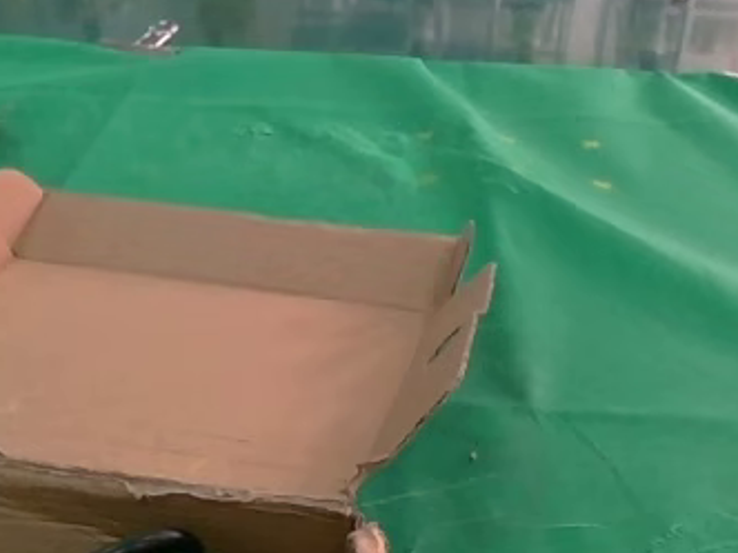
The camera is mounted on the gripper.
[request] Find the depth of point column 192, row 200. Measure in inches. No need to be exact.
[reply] Somewhere near 20 in.
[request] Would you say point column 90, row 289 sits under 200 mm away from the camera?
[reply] Nope.
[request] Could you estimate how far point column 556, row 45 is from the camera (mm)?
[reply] About 2739 mm.
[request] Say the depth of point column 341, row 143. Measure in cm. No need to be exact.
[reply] Around 58 cm.
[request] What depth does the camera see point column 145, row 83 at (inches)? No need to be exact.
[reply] About 26 in.
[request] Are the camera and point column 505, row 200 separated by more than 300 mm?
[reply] Yep.
